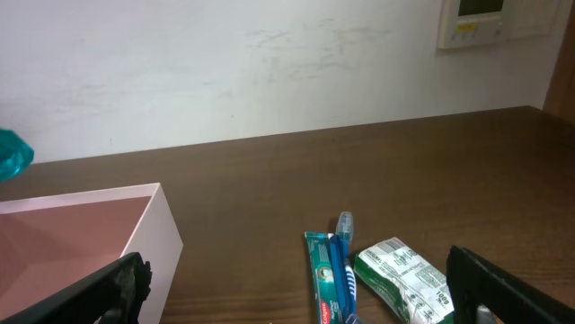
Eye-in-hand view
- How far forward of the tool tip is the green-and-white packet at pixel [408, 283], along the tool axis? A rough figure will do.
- 11 cm or so.
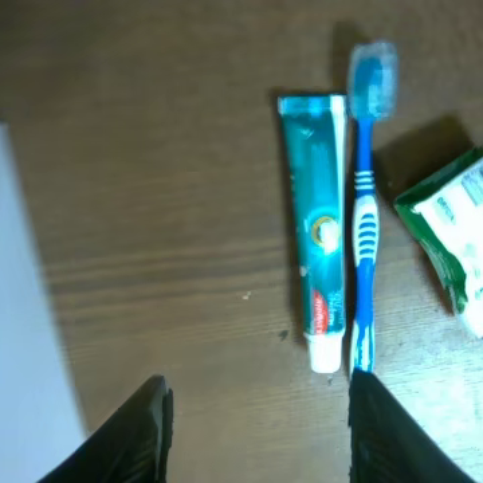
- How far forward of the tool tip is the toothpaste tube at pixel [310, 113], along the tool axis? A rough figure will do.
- 16 cm or so.
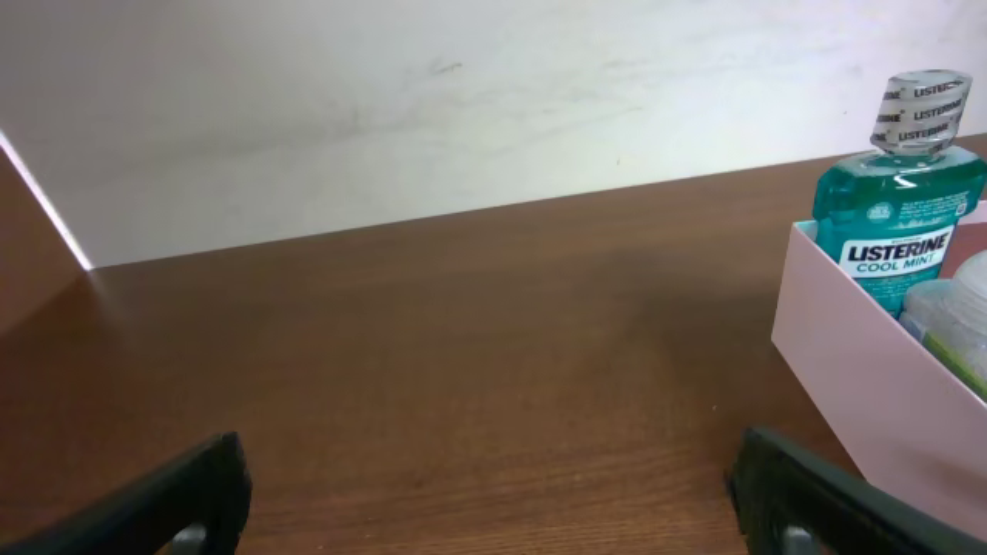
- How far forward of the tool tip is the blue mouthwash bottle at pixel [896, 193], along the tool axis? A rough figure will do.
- 17 cm or so.
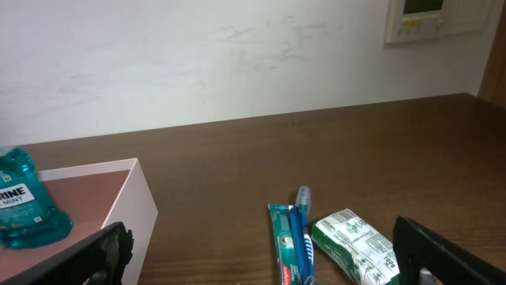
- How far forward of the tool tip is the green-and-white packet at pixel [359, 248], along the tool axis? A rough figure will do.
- 11 cm or so.
